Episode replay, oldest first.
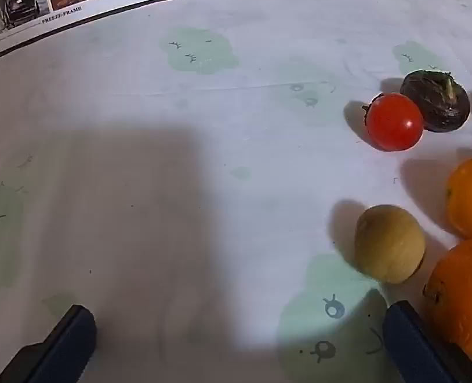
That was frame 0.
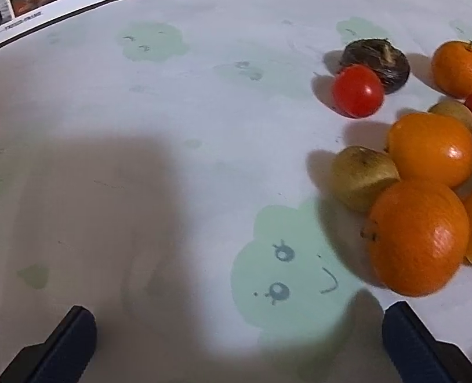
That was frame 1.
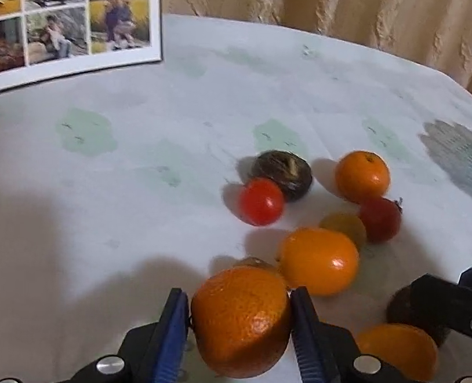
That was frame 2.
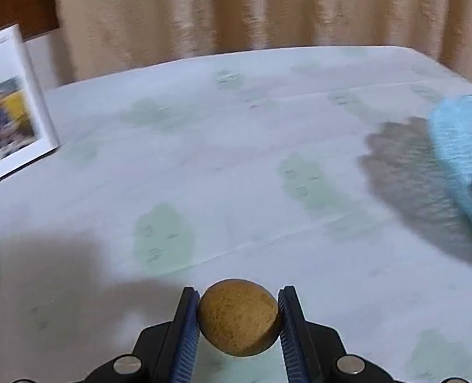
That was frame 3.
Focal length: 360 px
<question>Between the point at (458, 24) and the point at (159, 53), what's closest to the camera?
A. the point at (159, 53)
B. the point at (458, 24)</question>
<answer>A. the point at (159, 53)</answer>
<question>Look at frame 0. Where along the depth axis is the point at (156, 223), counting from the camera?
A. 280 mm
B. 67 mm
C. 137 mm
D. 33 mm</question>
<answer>C. 137 mm</answer>
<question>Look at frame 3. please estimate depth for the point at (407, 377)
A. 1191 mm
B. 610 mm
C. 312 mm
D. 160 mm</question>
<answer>D. 160 mm</answer>
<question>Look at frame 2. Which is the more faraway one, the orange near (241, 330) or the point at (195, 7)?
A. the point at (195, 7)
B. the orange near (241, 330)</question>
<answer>A. the point at (195, 7)</answer>
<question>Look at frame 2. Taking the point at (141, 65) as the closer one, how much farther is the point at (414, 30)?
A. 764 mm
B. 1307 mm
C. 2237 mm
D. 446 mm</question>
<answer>D. 446 mm</answer>
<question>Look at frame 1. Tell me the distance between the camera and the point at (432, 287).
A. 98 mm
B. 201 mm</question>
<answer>A. 98 mm</answer>
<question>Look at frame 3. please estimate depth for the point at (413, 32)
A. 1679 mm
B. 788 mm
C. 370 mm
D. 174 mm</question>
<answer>B. 788 mm</answer>
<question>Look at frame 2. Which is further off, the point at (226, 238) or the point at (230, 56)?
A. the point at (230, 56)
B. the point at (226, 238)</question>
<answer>A. the point at (230, 56)</answer>
